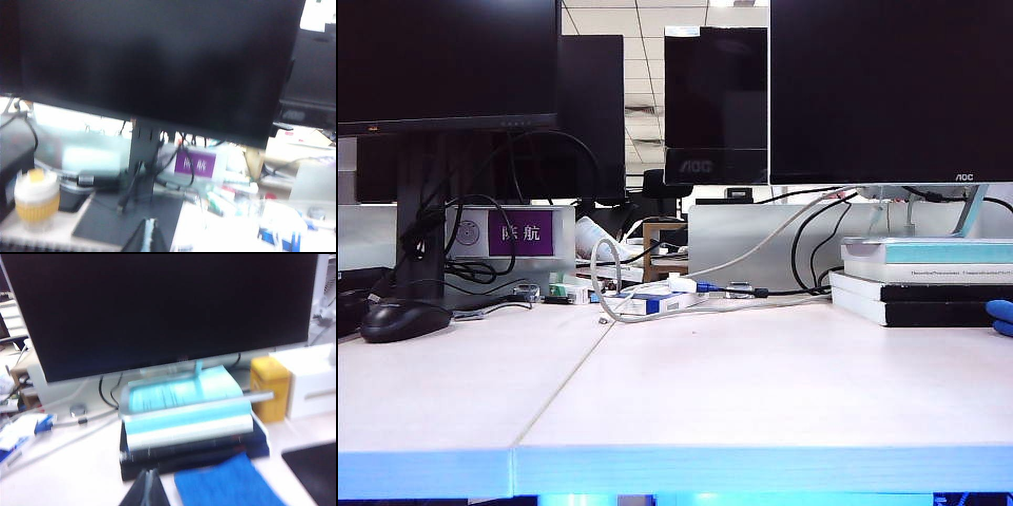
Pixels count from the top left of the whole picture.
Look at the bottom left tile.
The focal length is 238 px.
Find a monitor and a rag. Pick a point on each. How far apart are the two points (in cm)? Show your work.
Monitor: at (157, 312), depth ≈ 43.8 cm
Rag: at (228, 484), depth ≈ 42.3 cm
Gap across the image ≈ 33.2 cm
Depth gap = 43.8 - 42.3 = 1.5 cm
Straight-line distance = √(gap across the image² + depth gap²) = √(33.2² + 1.5²) = 33.2 cm
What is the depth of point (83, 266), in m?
0.39
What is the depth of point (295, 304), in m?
0.47
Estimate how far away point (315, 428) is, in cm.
54.0
